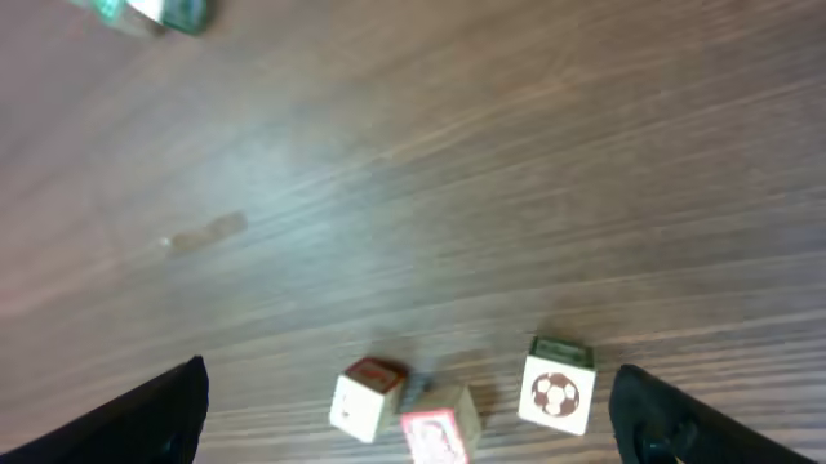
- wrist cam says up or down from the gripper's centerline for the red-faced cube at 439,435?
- down
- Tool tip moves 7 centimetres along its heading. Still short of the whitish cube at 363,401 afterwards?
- yes
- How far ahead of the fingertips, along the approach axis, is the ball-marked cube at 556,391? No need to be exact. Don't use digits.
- seven centimetres
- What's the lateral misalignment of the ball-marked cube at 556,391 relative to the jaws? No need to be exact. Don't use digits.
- seven centimetres right
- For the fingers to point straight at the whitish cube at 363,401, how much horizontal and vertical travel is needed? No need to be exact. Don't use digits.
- three centimetres left, then eleven centimetres down
